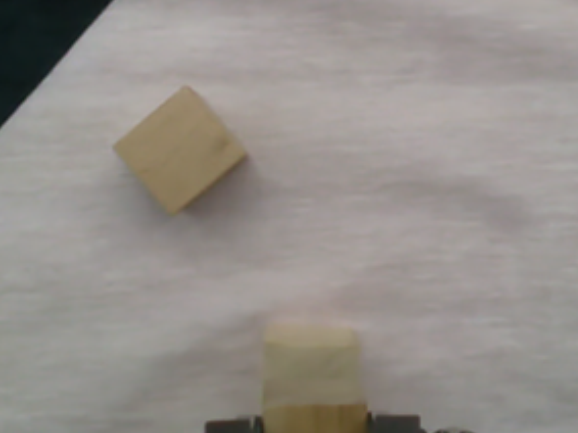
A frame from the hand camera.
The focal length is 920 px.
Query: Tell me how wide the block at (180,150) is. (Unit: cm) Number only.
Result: 3.0
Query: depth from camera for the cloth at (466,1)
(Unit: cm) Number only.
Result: 31.6
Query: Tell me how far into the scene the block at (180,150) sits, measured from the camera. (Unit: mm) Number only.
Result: 287
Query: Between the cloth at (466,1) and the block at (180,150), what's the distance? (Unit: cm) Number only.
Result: 11.1
